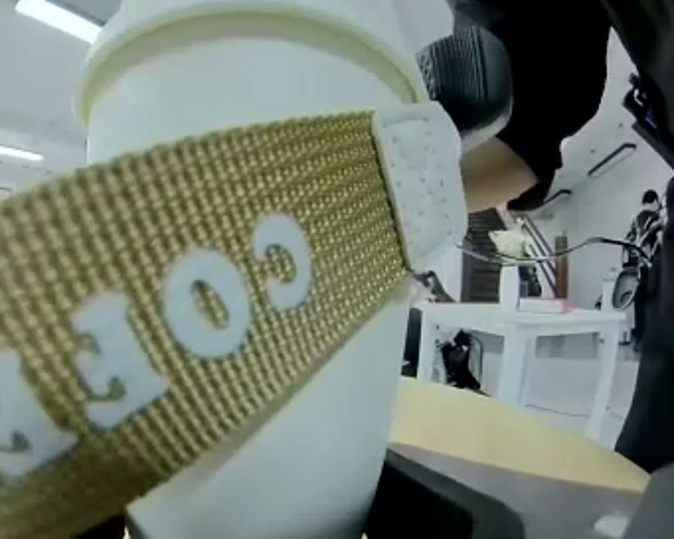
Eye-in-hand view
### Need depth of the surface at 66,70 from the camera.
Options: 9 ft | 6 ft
6 ft

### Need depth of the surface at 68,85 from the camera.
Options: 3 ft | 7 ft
7 ft

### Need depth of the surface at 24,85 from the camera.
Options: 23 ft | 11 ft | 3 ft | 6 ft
6 ft

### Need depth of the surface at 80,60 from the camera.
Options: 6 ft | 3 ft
6 ft

